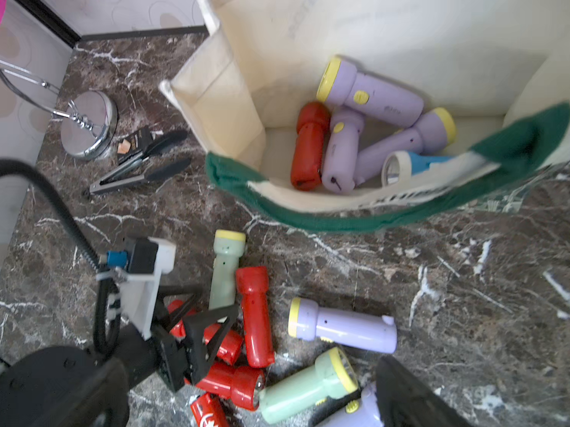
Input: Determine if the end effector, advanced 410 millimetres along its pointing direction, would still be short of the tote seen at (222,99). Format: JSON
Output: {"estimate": false}
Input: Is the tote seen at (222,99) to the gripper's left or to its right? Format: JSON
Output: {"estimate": "left"}
